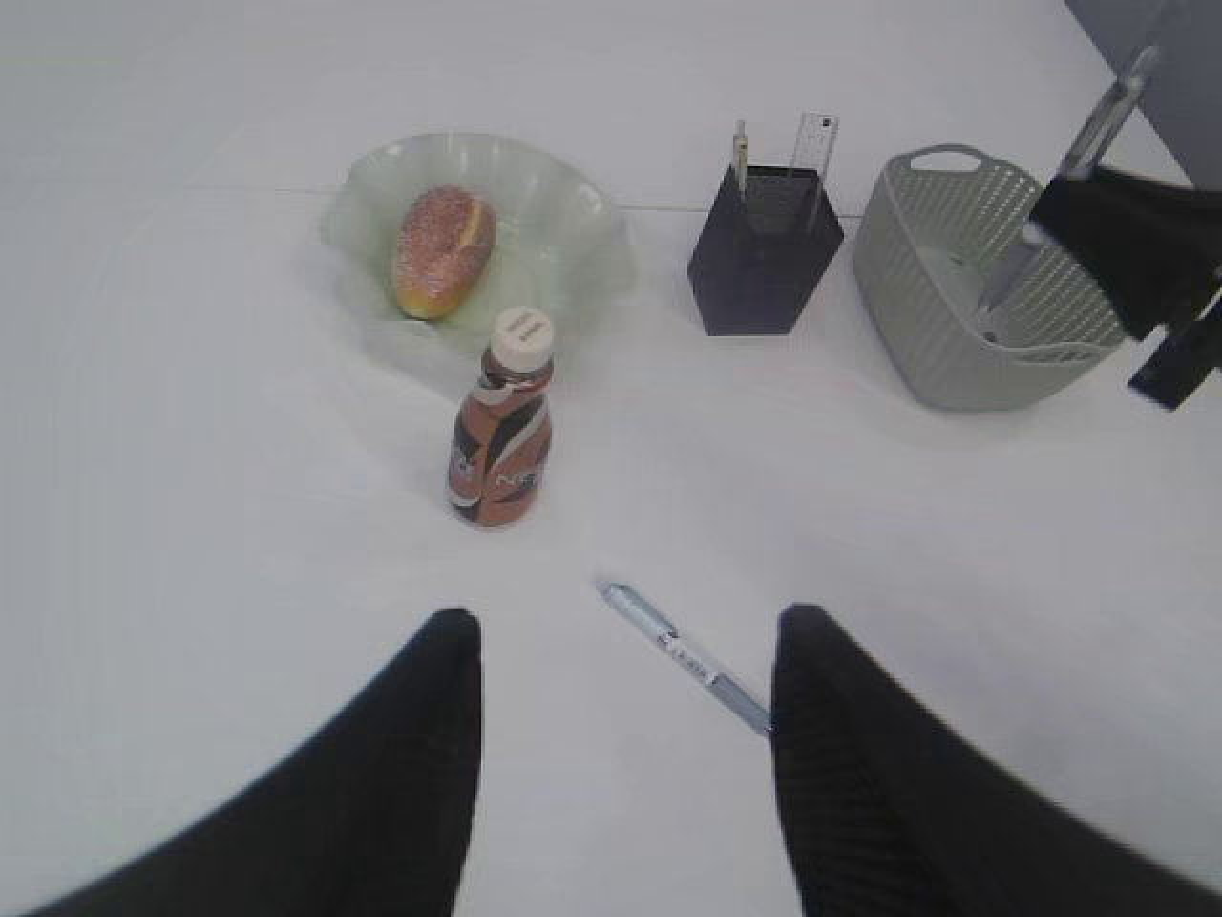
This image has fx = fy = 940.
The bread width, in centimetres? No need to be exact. Probably around 6 cm.
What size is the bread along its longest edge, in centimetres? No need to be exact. My estimate is 10 cm.
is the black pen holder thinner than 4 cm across No
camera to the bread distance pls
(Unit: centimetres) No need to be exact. I'd estimate 64 cm.
